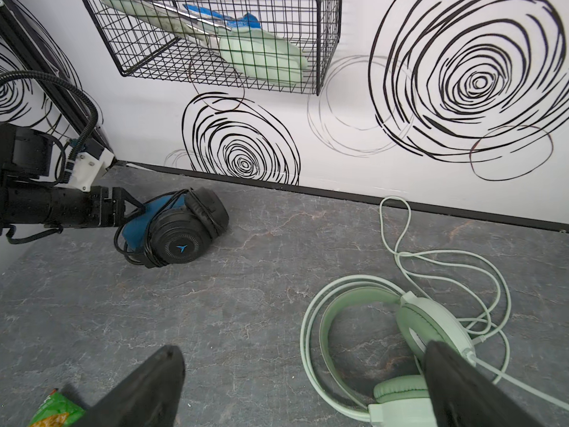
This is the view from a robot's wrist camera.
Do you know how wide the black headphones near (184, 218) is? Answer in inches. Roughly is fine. 8 inches.
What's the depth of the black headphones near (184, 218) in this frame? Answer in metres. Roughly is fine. 0.46 metres.
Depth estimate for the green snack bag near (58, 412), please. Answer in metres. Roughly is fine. 0.35 metres.
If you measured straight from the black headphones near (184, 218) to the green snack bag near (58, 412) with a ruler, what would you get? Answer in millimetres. 293 millimetres.
